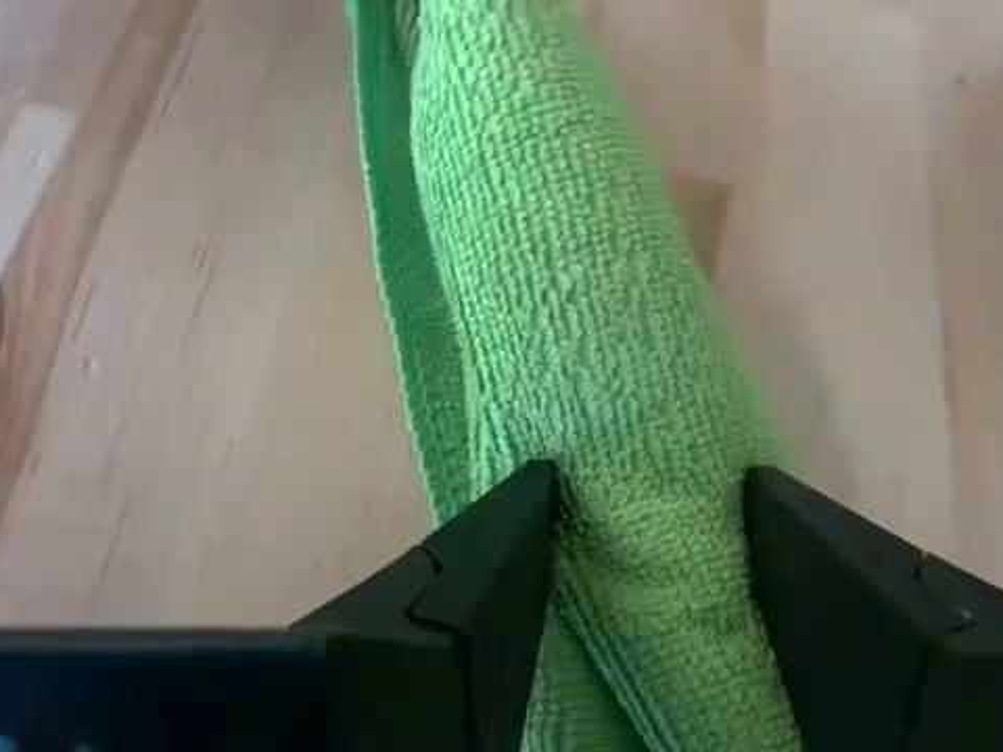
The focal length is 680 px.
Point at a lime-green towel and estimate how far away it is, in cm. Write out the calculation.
Location: (567, 364)
Endpoints: (408, 410), (724, 339)
Apparent size = √((724 - 408)² + (410 - 339)²) = 324 px
Real size ≈ 5.4 cm
Distance from the camera = focal length · real size / apparent size = 680 · 5.4 / 324 = 11.3 cm
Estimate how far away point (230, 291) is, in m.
0.115
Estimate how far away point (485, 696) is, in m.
0.065
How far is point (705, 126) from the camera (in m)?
0.144
